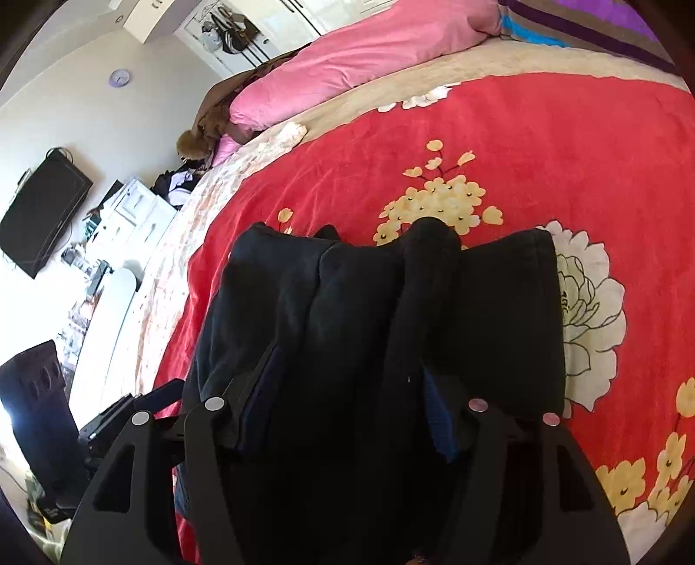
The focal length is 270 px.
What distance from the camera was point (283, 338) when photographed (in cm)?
11.8

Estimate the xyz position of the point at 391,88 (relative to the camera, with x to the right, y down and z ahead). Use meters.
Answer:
(0.087, -0.371, 0.394)

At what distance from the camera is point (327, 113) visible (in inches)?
19.37

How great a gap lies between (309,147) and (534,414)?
404mm

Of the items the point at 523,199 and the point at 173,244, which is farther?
the point at 173,244

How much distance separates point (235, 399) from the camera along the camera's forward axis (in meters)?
0.07

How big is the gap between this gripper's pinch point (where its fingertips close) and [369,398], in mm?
31

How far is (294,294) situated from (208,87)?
129.53 inches

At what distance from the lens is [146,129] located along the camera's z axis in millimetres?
1480

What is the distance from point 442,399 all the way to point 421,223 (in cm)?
8.8

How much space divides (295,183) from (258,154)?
1.249ft

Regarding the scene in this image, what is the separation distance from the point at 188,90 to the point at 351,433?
3.15 metres

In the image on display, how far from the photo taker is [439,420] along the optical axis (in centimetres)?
7.0

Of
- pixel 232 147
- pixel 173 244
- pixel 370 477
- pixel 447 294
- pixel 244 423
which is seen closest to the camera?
pixel 244 423

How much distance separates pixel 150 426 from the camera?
0.173ft

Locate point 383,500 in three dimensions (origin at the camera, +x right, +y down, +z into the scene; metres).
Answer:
(0.015, 0.085, 0.080)

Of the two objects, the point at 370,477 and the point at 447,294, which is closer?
the point at 370,477

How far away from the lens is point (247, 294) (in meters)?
0.15

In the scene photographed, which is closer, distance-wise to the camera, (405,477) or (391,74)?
(405,477)

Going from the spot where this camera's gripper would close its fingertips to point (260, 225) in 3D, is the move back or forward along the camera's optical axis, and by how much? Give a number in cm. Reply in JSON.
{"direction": "forward", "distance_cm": 6.4}

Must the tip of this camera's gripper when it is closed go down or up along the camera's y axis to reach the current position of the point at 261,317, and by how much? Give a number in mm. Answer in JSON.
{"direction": "up", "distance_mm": 20}

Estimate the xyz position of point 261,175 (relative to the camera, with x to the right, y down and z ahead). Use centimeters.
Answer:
(-13.6, -18.1, 39.4)

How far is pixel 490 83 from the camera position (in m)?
0.20

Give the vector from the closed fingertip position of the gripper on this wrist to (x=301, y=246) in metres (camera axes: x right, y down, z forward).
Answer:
(-0.026, -0.060, 0.023)

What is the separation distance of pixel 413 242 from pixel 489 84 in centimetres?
25.6

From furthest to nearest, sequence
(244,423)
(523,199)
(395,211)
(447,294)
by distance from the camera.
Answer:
1. (395,211)
2. (523,199)
3. (447,294)
4. (244,423)

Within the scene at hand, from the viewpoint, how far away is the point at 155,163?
5.188 feet
